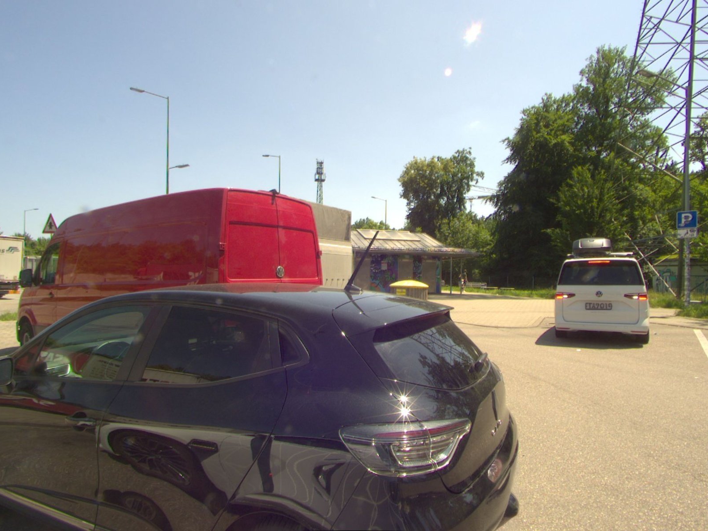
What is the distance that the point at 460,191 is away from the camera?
67.0 meters

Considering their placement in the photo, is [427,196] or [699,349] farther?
[427,196]

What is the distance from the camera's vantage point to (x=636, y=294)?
9.10m

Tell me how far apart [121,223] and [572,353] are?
325 inches

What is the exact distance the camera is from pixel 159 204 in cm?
571

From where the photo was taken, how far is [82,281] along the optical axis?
22.2 feet

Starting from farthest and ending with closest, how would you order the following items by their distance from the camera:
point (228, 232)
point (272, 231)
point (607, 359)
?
point (607, 359), point (272, 231), point (228, 232)

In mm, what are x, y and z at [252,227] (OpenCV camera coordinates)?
(-1231, -442, 5249)

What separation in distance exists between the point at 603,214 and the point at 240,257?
109ft

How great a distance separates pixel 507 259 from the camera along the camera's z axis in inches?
2246

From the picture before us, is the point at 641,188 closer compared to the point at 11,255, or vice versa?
the point at 11,255

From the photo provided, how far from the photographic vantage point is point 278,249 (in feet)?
18.1

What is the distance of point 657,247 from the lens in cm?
4210

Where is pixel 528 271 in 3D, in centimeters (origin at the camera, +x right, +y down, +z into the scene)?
(2141, 74, 5337)

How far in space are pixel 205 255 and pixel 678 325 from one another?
47.0ft

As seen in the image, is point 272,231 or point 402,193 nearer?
point 272,231

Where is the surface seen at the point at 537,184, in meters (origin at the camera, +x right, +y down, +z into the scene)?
(22.14, -9.39, 52.64)

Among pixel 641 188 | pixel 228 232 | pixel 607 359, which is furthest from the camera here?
pixel 641 188

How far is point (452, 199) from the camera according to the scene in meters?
62.8

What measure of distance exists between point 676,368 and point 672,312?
12940 mm

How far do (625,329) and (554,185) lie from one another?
157ft

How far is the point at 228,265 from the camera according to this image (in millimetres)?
4932

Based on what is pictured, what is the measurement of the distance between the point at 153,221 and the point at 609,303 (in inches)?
354
